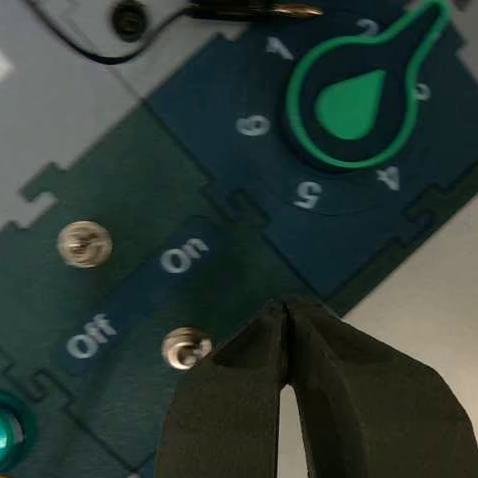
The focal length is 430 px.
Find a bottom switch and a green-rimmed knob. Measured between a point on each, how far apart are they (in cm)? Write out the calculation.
Bottom switch: at (186, 347), depth ≈ 16.3 cm
Green-rimmed knob: at (358, 90), depth ≈ 13.8 cm
Gap across the image ≈ 10.6 cm
Depth gap = 16.3 - 13.8 = 2.5 cm
Straight-line distance = sqrt(gap across the image^2 + depth gap^2) = sqrt(10.6^2 + 2.5^2) = 10.9 cm
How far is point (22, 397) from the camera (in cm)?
16.0
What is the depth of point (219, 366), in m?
0.088
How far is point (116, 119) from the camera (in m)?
0.152
